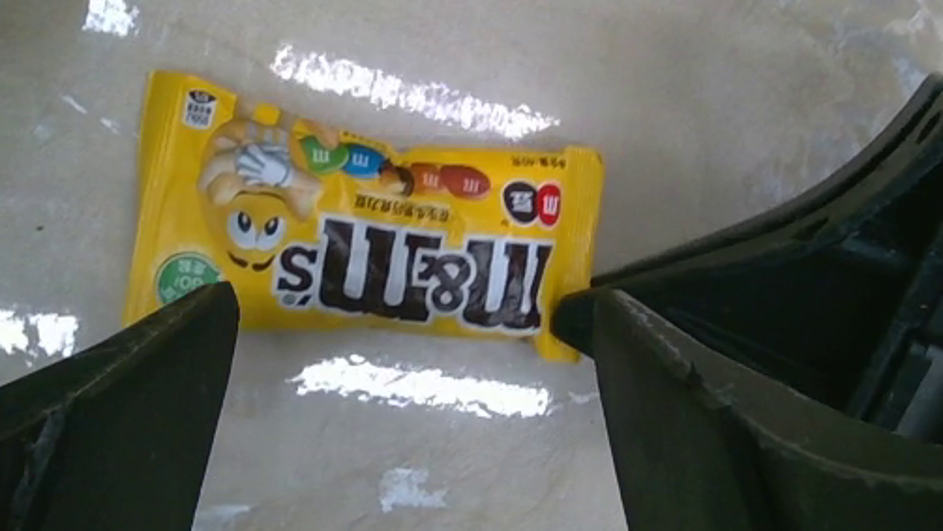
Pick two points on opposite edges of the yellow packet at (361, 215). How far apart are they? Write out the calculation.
True size ≈ 12.4 cm
Edge pixels: (140, 196), (592, 235)
Size in pixels = √((592 - 140)² + (235 - 196)²) = 454 px
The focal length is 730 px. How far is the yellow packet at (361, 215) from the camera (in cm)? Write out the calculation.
Distance = focal length × true size / size in pixels = 730 × 12.4 / 454 = 19.9 cm
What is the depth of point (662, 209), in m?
0.244
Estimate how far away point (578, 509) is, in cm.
23.7
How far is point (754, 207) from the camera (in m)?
0.256
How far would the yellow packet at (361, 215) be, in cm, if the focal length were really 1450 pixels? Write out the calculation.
Distance = focal length × true size / size in pixels = 1450 × 12.4 / 454 = 39.6 cm
